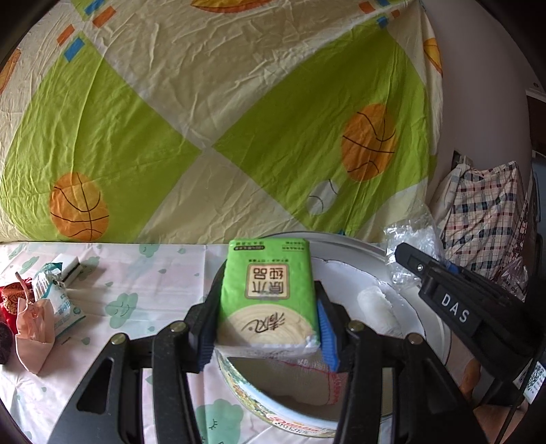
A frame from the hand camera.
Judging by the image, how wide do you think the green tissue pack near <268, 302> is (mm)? 47 millimetres
